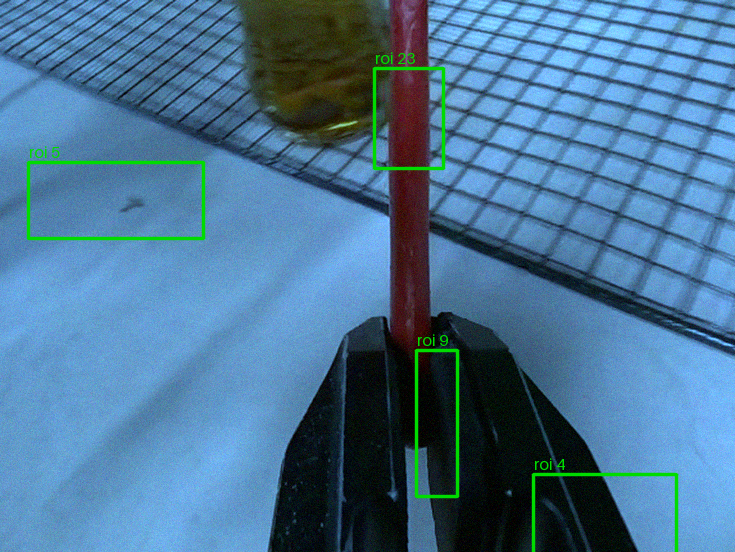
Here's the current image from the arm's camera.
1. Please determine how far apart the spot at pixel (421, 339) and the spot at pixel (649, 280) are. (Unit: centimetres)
That's roughly 10.3 cm.
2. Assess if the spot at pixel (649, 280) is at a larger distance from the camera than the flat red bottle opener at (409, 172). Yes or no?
yes
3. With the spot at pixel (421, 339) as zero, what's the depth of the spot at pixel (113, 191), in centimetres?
Close to 11.2 cm.
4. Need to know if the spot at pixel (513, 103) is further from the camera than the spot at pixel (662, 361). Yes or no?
yes
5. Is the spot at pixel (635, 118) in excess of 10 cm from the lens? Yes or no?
yes
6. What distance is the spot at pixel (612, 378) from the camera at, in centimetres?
13.6 cm.
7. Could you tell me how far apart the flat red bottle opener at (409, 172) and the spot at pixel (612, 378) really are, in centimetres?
~9.2 cm
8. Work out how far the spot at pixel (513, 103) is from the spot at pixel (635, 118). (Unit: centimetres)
About 4.4 cm apart.
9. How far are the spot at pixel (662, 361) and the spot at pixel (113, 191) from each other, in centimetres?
Around 19.5 cm.
